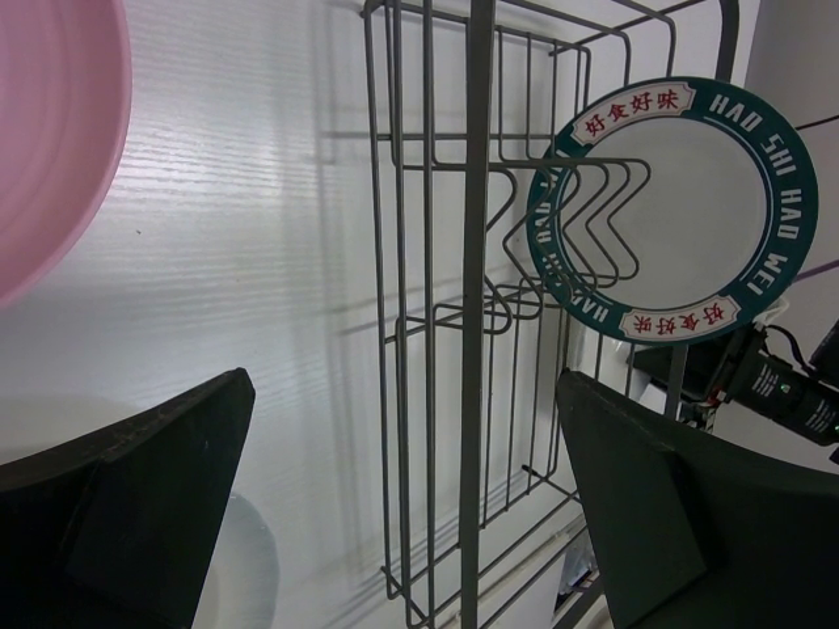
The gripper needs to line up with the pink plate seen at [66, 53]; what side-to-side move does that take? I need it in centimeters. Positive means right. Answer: -11.6
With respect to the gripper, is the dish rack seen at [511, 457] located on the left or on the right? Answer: right
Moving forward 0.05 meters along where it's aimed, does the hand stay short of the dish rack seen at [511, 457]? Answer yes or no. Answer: Yes.
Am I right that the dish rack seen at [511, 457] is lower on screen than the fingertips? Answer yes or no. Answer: Yes.
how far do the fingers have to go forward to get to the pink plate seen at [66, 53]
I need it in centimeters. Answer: 10.1
